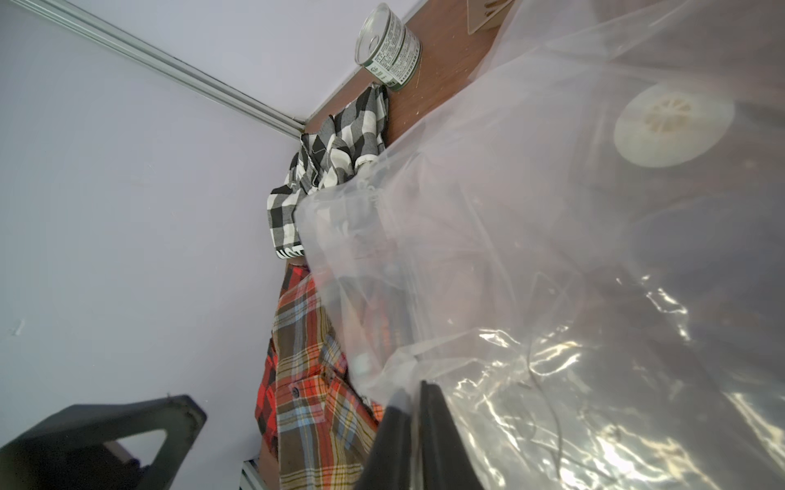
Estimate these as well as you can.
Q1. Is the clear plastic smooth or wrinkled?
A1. Wrinkled

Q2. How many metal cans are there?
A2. There is one metal can.

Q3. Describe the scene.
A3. A large sheet of clear plastic fills much of the view, over a brown surface beside a pale wall. Plaid and checkered fabric lies along the wall, with a metal can further back. Dark gripper parts show at the bottom of the photo.

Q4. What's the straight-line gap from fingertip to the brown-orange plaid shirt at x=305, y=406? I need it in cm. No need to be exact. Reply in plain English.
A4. 39 cm.

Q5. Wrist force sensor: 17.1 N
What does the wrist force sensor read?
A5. 17.1 N

